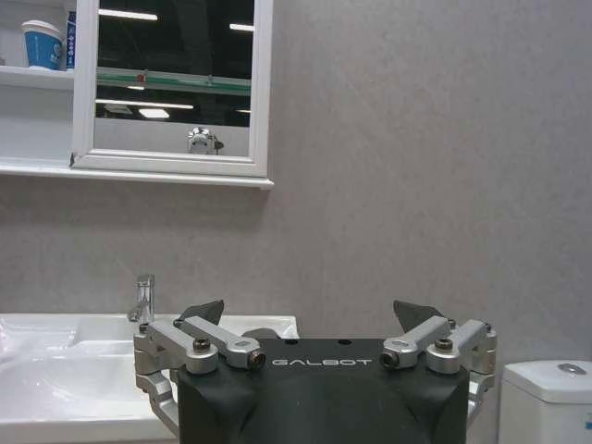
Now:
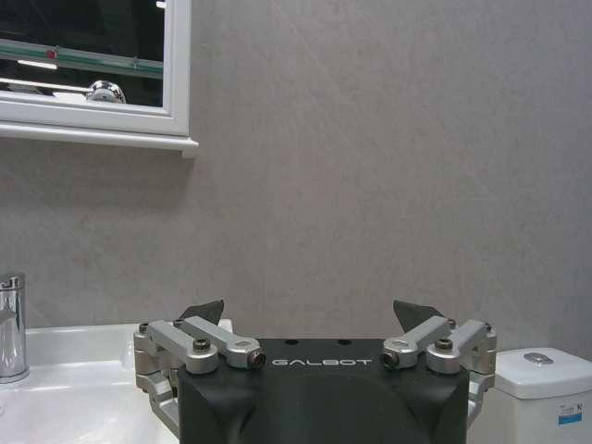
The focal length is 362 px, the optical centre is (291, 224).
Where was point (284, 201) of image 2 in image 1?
[339, 223]
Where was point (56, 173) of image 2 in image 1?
[172, 203]
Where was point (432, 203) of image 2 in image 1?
[470, 225]
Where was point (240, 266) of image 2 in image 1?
[302, 275]
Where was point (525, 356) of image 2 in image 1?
[559, 366]
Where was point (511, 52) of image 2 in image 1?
[553, 86]
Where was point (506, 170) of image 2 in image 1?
[545, 195]
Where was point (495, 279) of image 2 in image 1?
[532, 294]
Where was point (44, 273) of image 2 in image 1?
[163, 275]
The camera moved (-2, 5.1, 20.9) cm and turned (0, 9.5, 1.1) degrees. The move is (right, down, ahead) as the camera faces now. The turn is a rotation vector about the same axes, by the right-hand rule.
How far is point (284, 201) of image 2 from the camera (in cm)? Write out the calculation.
In image 1: (339, 223)
Lens distortion: small
Without the rotation = (339, 223) rotated by (0, -9.5, -1.1) degrees = (279, 223)
Parallax in y = 223 − 201 = 22 px
Pixels from centre = 223 − 224 = -1 px
Depth = (focal length × move down − pixels from centre × move ahead) ÷ parallax = (362 × 5.1 − (-1) × 20.9) ÷ 22 = (1846.2 − (-20.9)) ÷ 22 = 1867.1 ÷ 22 = 84.9 cm
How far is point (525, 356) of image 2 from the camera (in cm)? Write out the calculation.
In image 1: (559, 366)
Lens distortion: small
Without the rotation = (559, 366) rotated by (0, -9.5, -1.1) degrees = (478, 348)
Parallax in x = 478 − 525 = -47 px
Pixels from centre = 478 − 291 = 187 px
Depth = (focal length × move right − pixels from centre × move ahead) ÷ parallax = (362 × (-2) − 187 × 20.9) ÷ (-47) = (-724 − 3908.3) ÷ (-47) = -4632.3 ÷ (-47) = 98.6 cm
